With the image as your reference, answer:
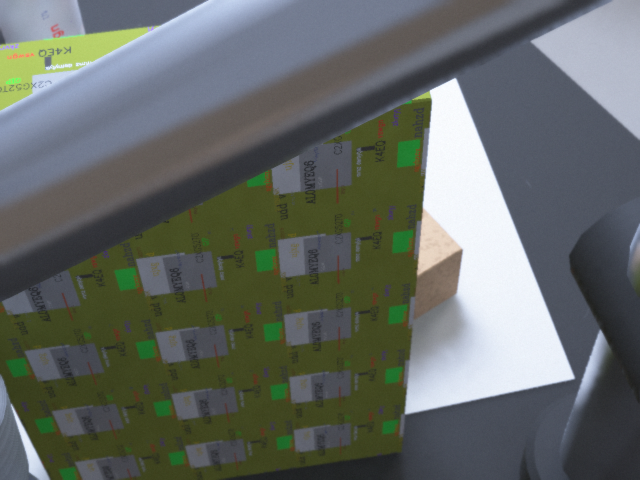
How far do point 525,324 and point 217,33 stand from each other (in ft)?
1.441

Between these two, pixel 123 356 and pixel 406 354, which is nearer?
pixel 123 356

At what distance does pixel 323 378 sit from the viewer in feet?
1.846

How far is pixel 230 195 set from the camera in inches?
17.16

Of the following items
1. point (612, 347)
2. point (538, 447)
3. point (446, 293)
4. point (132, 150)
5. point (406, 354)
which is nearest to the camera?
point (132, 150)

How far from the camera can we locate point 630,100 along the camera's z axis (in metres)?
1.730

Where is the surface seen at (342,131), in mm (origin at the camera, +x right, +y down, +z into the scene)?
(6, -29, 306)

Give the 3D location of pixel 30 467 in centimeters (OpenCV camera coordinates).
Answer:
(-16.2, 12.7, 64.5)

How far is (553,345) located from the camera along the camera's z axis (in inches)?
26.93

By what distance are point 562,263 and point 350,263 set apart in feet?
0.892

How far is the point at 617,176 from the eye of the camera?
75.9cm

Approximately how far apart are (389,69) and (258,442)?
1.168ft

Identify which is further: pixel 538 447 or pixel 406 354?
pixel 538 447

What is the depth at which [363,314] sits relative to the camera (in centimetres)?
52.0

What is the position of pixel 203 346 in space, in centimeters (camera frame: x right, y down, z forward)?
(-5.3, 4.8, 52.2)

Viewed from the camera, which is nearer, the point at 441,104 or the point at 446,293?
the point at 446,293

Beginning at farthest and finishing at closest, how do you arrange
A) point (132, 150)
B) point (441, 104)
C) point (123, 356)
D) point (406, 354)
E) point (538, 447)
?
point (441, 104) → point (538, 447) → point (406, 354) → point (123, 356) → point (132, 150)

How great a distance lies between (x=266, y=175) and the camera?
430 millimetres

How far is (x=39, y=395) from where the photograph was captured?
53.5 cm

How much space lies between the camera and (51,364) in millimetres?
514

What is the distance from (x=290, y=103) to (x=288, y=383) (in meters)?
0.290

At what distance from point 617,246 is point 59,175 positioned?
25.5 cm

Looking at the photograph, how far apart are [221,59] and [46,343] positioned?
0.246m
